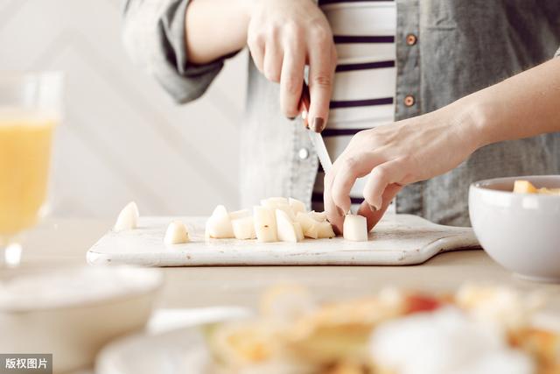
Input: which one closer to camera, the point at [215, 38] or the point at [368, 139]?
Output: point at [368, 139]
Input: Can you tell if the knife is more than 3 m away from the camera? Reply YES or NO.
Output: NO.
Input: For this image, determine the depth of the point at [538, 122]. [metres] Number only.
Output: 1.20
